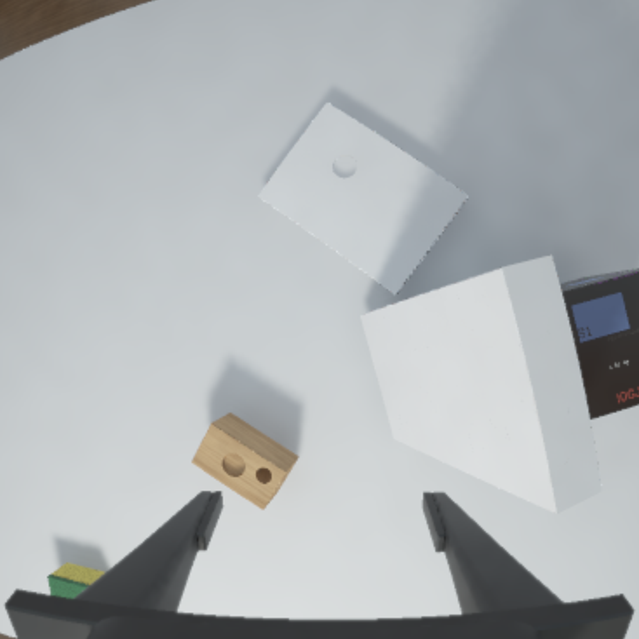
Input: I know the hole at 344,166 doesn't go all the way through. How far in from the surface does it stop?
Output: 0.4 cm.
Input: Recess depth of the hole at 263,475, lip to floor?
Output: 1.4 cm.
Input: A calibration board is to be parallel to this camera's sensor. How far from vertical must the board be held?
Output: 78 deg.
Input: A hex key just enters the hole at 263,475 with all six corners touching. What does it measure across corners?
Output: 1.3 cm.
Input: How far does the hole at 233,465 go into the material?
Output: 0.6 cm.
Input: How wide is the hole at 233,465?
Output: 1.9 cm.
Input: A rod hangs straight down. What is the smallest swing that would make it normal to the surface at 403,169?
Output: 0 deg.
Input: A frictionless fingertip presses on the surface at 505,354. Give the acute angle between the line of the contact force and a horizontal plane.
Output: 22 deg.
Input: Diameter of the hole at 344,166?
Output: 1.9 cm.
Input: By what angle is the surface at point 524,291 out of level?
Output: 22 deg.
